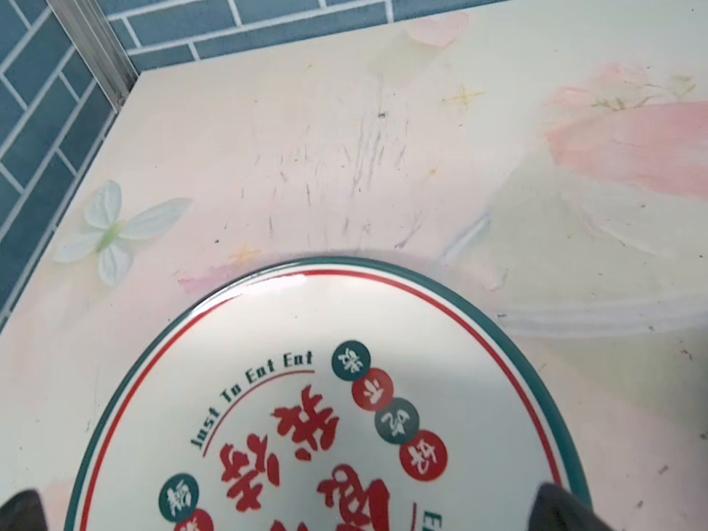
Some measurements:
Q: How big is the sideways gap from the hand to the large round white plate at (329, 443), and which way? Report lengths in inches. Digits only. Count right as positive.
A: 0.8
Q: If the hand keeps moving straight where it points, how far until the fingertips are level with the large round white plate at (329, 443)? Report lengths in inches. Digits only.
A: 3.5
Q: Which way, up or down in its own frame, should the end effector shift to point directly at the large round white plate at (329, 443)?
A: down
